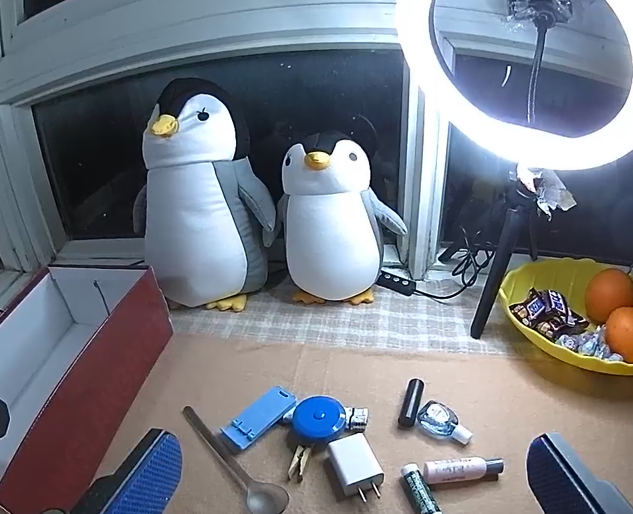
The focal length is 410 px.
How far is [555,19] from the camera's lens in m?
0.308

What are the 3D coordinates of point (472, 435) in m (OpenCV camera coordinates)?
(0.149, 0.169, 0.347)

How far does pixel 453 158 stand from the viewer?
50.3 cm

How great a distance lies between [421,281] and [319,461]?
1.023 ft

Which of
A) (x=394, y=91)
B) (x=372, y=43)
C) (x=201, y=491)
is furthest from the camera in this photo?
(x=394, y=91)

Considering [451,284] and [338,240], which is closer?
[338,240]

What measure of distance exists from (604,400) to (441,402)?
0.650 ft

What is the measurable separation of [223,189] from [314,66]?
0.658ft

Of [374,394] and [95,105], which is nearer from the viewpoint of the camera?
[374,394]

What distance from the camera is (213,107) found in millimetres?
467

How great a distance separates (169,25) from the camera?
1.439 ft

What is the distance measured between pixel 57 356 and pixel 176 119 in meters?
0.349

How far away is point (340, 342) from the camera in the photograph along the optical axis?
477 mm

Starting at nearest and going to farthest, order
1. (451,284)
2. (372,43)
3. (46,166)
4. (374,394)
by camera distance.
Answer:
(374,394), (372,43), (451,284), (46,166)

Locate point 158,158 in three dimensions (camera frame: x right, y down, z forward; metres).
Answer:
(-0.194, -0.125, 0.471)

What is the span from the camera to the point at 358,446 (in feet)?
1.072

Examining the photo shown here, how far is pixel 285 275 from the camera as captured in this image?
60.5cm

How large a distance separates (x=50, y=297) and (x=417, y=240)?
20.42 inches

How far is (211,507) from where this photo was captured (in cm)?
30.2

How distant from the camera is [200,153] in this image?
468 millimetres

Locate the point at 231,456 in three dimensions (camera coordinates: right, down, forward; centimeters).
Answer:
(-8.3, 18.4, 34.6)

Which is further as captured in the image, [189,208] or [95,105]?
[95,105]

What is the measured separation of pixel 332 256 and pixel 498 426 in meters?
0.271
